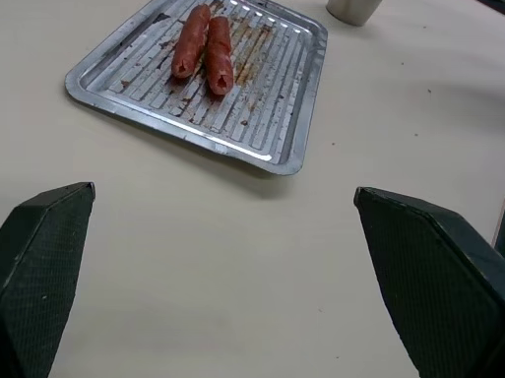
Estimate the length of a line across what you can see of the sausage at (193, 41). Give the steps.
Physical size ≈ 1.8 cm
Opposite edges: (179, 37), (204, 45)
Apparent size = sqrt((204 - 179)^2 + (45 - 37)^2) = 26 px
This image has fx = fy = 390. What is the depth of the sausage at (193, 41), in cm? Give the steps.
Distance from the camera = focal length * physical size / apparent size = 390 * 1.8 / 26 = 27.0 cm
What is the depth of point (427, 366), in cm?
7.0
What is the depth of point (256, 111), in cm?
25.2
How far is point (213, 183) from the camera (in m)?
0.20
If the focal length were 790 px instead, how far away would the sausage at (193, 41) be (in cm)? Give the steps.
Distance from the camera = focal length * physical size / apparent size = 790 * 1.8 / 26 = 54.7 cm
